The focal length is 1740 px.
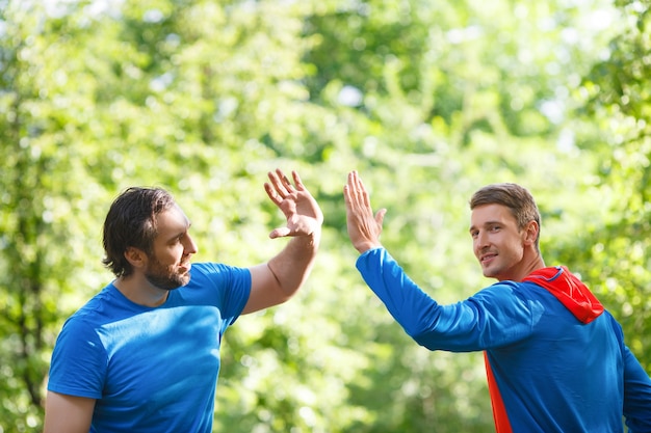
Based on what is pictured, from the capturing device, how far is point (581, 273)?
1114cm

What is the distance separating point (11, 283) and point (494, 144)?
496 inches

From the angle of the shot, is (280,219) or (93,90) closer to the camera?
(93,90)

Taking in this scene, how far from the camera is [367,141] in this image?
25.9 m

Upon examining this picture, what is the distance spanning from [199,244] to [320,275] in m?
3.66

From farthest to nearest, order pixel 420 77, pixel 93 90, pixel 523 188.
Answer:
1. pixel 420 77
2. pixel 93 90
3. pixel 523 188

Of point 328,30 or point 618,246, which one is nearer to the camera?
point 618,246

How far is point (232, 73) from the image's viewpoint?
21.1m

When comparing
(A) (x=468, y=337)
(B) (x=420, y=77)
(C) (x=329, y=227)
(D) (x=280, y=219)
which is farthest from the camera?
(B) (x=420, y=77)

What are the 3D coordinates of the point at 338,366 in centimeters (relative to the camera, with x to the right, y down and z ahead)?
(15, 167, 1941)

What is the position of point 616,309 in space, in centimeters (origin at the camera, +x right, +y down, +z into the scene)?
(173, 56, 1035)

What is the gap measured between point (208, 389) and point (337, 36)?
28.3m

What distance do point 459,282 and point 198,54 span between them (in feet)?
17.2

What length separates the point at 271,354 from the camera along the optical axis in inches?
742

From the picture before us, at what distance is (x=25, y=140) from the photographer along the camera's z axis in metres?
14.6

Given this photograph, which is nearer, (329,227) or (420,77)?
(329,227)

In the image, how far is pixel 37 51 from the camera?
14.6m

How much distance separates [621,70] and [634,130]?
97cm

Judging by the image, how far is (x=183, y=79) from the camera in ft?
68.5

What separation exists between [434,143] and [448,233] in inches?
87.1

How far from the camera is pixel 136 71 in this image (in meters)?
21.6

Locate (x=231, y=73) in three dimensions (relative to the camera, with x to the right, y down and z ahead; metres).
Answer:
(-1.14, -1.74, 21.08)

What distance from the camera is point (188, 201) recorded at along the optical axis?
17.4 meters
